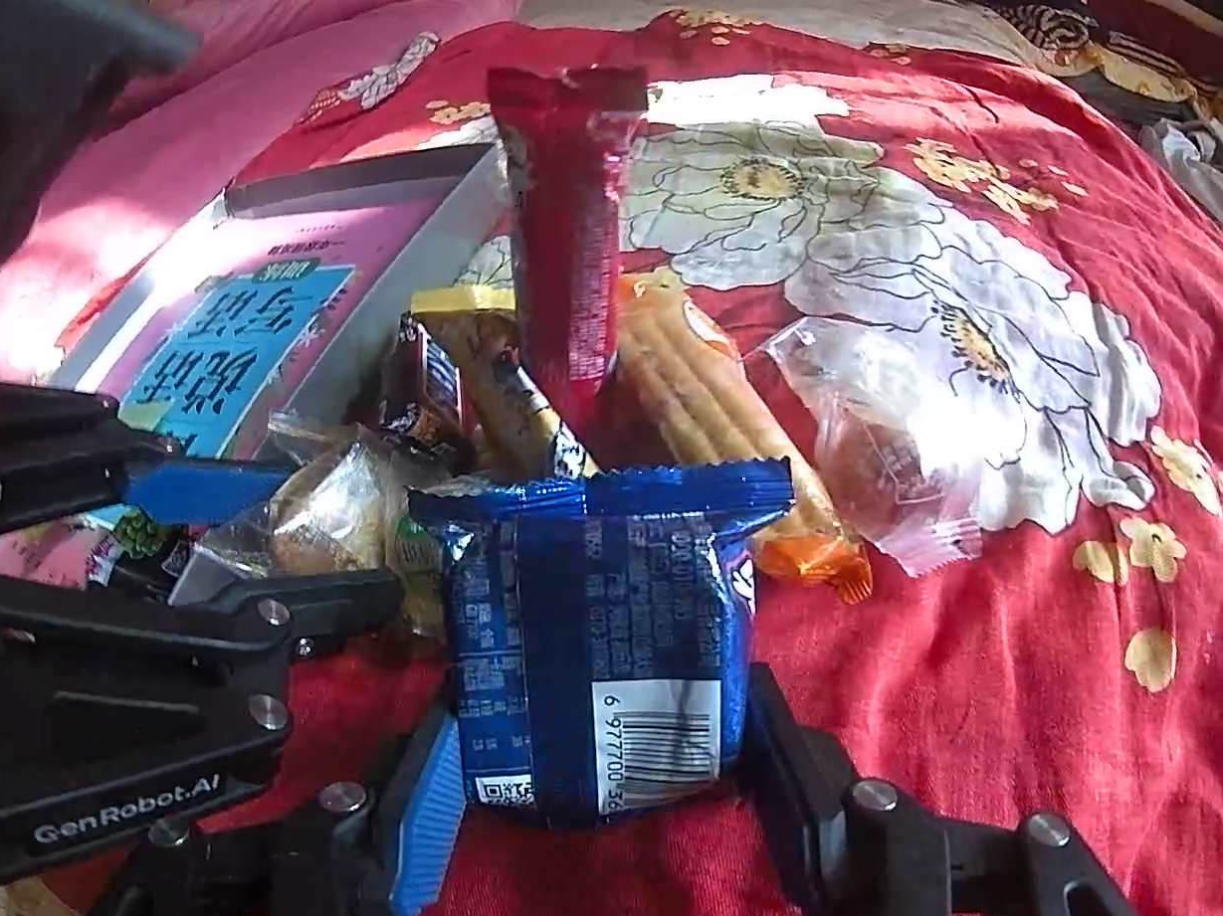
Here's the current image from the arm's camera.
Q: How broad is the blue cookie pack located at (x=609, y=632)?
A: about 50 millimeters
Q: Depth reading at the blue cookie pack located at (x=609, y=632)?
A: about 97 millimeters
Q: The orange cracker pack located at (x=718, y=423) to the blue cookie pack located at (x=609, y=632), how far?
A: about 58 millimeters
